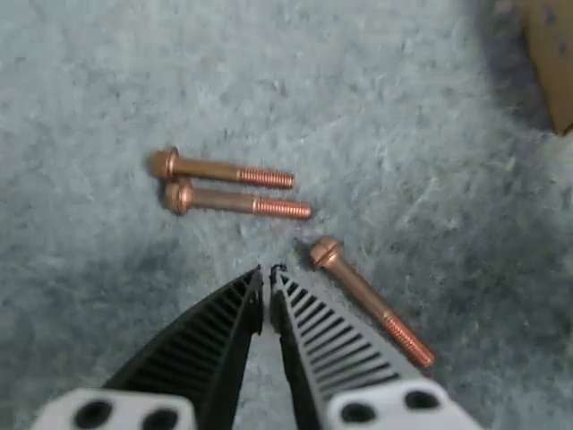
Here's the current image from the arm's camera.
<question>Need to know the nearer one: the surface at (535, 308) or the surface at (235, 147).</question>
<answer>That's the surface at (535, 308).</answer>
